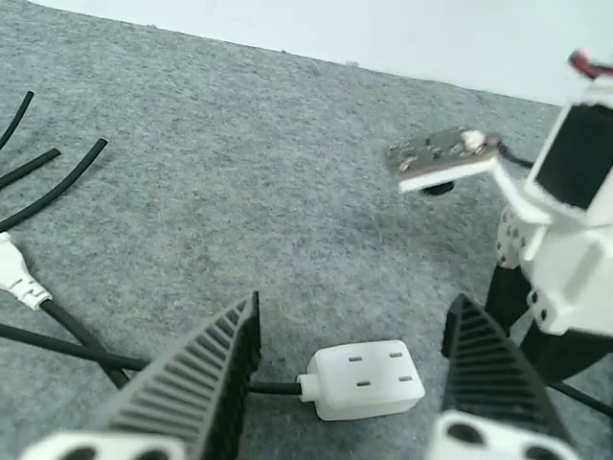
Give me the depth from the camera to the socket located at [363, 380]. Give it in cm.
Along the camera's viewing axis, the socket located at [363, 380] is 19.3 cm out.

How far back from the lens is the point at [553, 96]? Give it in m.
The z-distance from the camera to the point at [553, 96] is 0.515 m.

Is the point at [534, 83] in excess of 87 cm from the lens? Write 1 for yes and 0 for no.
0

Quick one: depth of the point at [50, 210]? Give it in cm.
From where the picture was taken, the point at [50, 210] is about 23.0 cm away.

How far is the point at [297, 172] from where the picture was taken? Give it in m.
The point at [297, 172] has a depth from the camera of 0.310 m.

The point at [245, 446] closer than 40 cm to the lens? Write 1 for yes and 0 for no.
1

